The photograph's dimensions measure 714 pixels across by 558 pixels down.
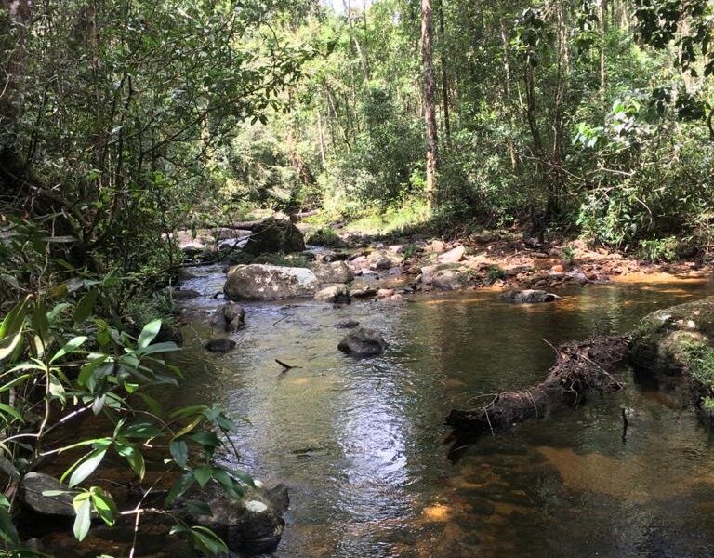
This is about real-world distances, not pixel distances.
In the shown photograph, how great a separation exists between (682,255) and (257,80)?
11.0 m

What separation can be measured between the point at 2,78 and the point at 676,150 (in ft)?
34.7

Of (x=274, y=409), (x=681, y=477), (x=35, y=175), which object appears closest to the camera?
(x=681, y=477)

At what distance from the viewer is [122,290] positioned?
579 centimetres

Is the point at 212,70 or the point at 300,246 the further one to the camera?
the point at 300,246

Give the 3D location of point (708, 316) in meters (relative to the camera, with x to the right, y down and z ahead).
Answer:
(4.02, 0.43, 6.40)

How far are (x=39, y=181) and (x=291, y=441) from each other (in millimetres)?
3260

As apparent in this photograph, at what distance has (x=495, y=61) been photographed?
1850cm

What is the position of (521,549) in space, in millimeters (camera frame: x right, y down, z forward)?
(1025, 1687, 3496)

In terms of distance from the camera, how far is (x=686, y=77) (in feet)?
45.4

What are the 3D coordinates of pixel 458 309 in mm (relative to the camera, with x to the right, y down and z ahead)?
(1871, 555, 10289)

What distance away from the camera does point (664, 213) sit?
13000 millimetres

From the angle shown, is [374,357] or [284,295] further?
[284,295]

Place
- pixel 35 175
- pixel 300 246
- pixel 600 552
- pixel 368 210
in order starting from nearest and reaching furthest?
1. pixel 600 552
2. pixel 35 175
3. pixel 300 246
4. pixel 368 210

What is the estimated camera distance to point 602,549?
3.43m

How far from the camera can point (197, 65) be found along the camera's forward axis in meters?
5.34

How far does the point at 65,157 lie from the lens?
5.03 meters

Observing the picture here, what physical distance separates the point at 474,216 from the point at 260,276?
336 inches

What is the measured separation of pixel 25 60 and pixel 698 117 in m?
5.69

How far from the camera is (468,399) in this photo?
235 inches

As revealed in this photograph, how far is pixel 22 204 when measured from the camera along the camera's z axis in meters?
4.33

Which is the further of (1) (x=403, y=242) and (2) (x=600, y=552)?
(1) (x=403, y=242)

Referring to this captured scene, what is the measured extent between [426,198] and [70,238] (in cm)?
1840
